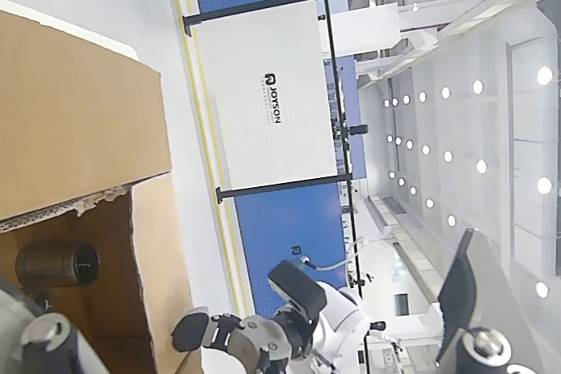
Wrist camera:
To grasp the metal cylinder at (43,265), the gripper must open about 48 millimeters.
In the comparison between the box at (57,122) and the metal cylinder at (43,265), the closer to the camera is the box.
